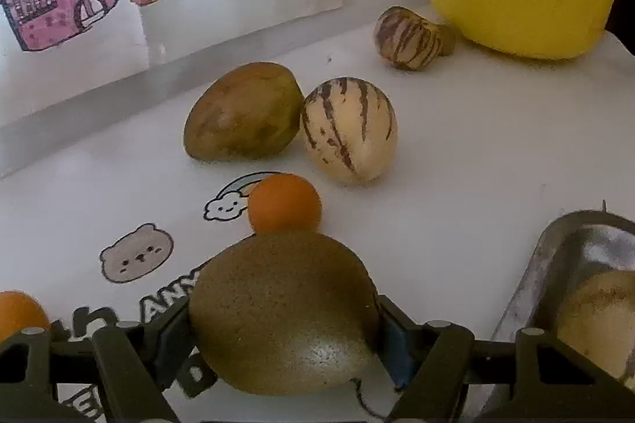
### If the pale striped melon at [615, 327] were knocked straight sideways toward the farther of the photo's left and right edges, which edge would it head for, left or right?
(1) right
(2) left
(2) left

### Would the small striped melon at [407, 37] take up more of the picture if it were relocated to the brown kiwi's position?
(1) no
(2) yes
(2) yes

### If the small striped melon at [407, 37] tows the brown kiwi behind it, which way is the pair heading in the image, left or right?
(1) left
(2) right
(2) right

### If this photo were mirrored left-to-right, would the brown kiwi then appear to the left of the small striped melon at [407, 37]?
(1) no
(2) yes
(1) no

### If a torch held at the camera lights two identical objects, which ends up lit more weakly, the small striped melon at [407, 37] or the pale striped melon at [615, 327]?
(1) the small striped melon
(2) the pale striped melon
(1) the small striped melon

